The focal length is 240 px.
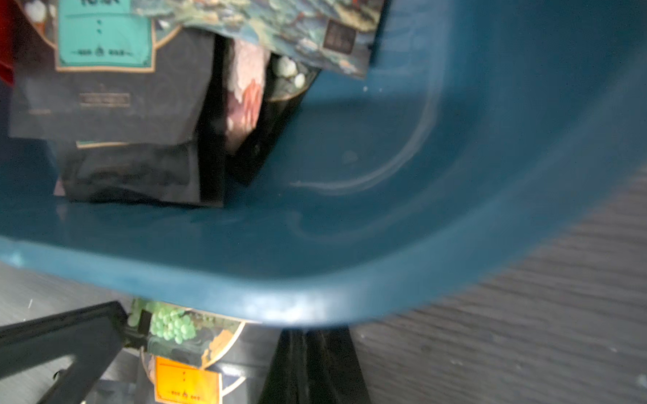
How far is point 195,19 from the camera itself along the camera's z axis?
0.230 ft

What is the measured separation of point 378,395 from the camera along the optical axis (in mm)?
94

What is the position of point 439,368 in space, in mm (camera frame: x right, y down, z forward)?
(39, 53, 87)

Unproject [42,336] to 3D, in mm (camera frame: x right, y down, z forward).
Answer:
(-99, 44, 78)

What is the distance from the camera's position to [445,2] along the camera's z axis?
0.256 feet

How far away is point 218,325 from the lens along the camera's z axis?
0.10 meters

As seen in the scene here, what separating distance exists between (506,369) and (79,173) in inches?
6.60

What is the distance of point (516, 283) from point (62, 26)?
167 mm

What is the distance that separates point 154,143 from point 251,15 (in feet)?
0.16

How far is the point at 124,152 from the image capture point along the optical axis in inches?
3.30

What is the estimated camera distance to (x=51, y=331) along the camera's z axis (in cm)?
8.0

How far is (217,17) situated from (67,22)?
54 millimetres

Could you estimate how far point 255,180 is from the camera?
98 millimetres

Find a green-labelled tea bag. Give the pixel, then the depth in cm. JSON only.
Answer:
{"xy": [177, 325], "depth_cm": 9.8}

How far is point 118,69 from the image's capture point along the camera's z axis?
0.244 feet
